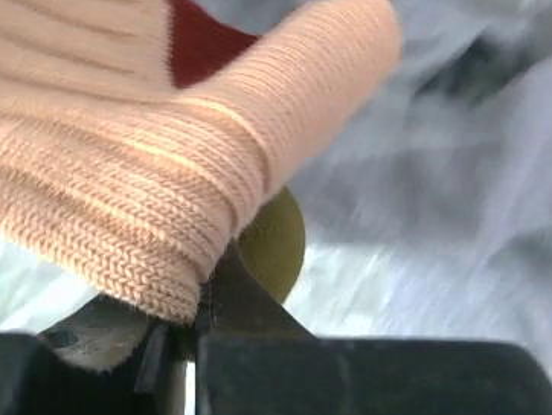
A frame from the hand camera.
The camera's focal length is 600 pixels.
From this vantage point, how far off is the spot at pixel x=229, y=269? In cm, please. No need to be exact.
11 cm
Kindly provide the distance between the spot at pixel x=549, y=211 and the spot at pixel x=442, y=261. In cm, please. No need to be exact.
6 cm
What distance is the spot at pixel x=476, y=177 from the camera at? In cm, please. No need to be exact.
20 cm
depth of the spot at pixel x=398, y=228
In cm, please. No need to be exact.
28 cm
What's the straight distance from the spot at pixel x=476, y=177 over to the spot at pixel x=430, y=162? In cm, please. No need to be exact.
2 cm
Which of the spot at pixel x=442, y=261 and the spot at pixel x=549, y=211 is at the front, depth-wise?
the spot at pixel x=549, y=211
Give me the range from the camera to the spot at pixel x=551, y=167. In cm, please. No need to be exact.
21 cm
